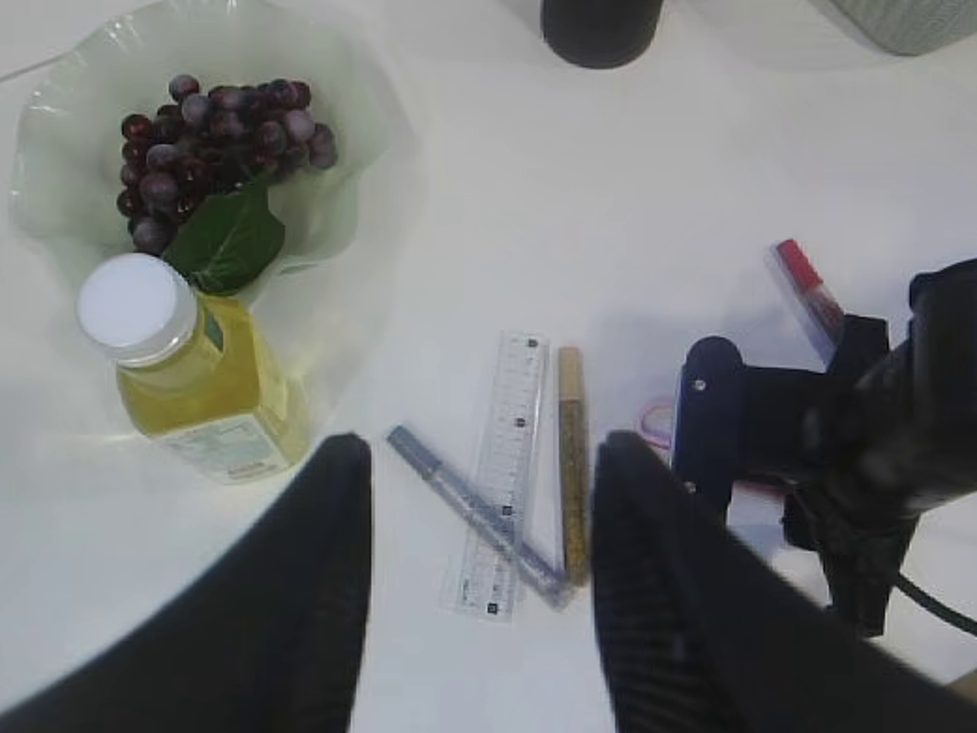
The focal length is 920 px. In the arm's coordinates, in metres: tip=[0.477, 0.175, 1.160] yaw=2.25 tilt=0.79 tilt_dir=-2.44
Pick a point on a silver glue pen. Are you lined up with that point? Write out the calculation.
Silver glue pen: at (535, 570)
Where the gripper would land if it went straight down: (488, 624)
Error right in the picture ≈ 0.024 m
Error up in the picture ≈ 0.025 m
Picture right, in the arm's axes = (cos(yaw), sin(yaw)) = (cos(2.25), sin(2.25)) = (-0.628, 0.778)
Picture up, in the arm's axes = (-sin(yaw), cos(yaw)) = (-0.778, -0.628)
Move = error right * picture right + error up * picture up = 0.024 * (-0.628, 0.778) + 0.025 * (-0.778, -0.628) = (-0.035, 0.003) m
Target = tip + move = (0.477, 0.175) + (-0.035, 0.003) = (0.442, 0.178) m
Length of the move = sqrt((-0.035)^2 + 0.003^2) = 0.035 m
Lined up (within 0.02 m)? 0.035 >= 0.02, so no
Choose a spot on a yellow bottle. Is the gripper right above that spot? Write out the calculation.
Yellow bottle: at (207, 392)
Where the gripper would land if it went straight down: (488, 624)
Error right in the picture ≈ -0.121 m
Error up in the picture ≈ 0.086 m
Picture right, in the arm's axes = (cos(yaw), sin(yaw)) = (cos(2.25), sin(2.25)) = (-0.628, 0.778)
Picture up, in the arm's axes = (-sin(yaw), cos(yaw)) = (-0.778, -0.628)
Move = error right * picture right + error up * picture up = -0.121 * (-0.628, 0.778) + 0.086 * (-0.778, -0.628) = (0.009, -0.148) m
Target = tip + move = (0.477, 0.175) + (0.009, -0.148) = (0.486, 0.027) m
Length of the move = sqrt(0.009^2 + (-0.148)^2) = 0.148 m
Lined up (within 0.02 m)? 0.148 >= 0.02, so no
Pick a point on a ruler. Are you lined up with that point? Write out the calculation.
Ruler: at (486, 593)
Where the gripper would land if it went straight down: (488, 624)
Error right in the picture ≈ -0.001 m
Error up in the picture ≈ 0.015 m
Picture right, in the arm's axes = (cos(yaw), sin(yaw)) = (cos(2.25), sin(2.25)) = (-0.628, 0.778)
Picture up, in the arm's axes = (-sin(yaw), cos(yaw)) = (-0.778, -0.628)
Move = error right * picture right + error up * picture up = -0.001 * (-0.628, 0.778) + 0.015 * (-0.778, -0.628) = (-0.011, -0.010) m
Target = tip + move = (0.477, 0.175) + (-0.011, -0.010) = (0.466, 0.165) m
Length of the move = sqrt((-0.011)^2 + (-0.010)^2) = 0.015 m
Lined up (within 0.02 m)? 0.015 < 0.02, so yes
